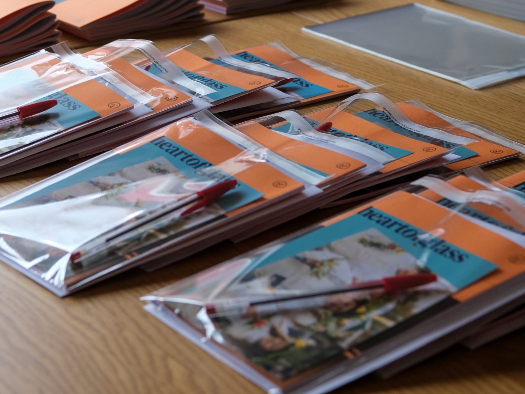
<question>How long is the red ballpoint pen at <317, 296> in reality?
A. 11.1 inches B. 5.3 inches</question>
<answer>B</answer>
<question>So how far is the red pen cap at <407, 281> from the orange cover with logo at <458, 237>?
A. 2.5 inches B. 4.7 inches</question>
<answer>A</answer>
